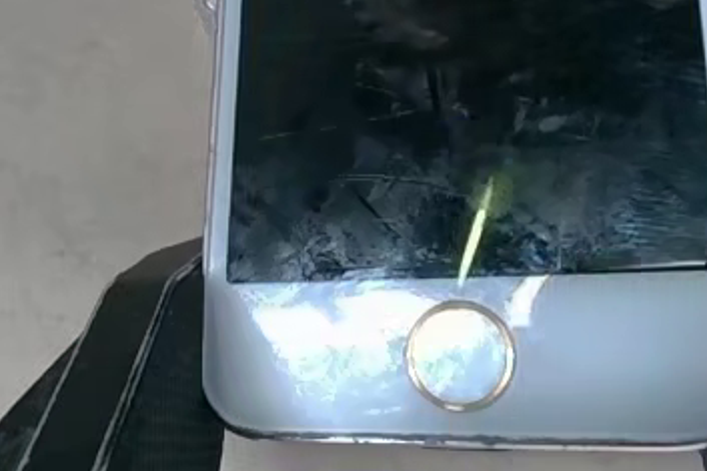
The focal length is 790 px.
A crop window starts centred on the image; to move it farther from the white smartphone, should it slide right or left?
a) right
b) left
=> b)
With x growing to the right, is centre_x minus the white smartphone's x less than zero?
a) yes
b) no
=> a)
Which of the round home button located at 457,343 or the white smartphone would a wiper moving upward from the image's bottom border reach sooner?
a) the round home button
b) the white smartphone
=> a)
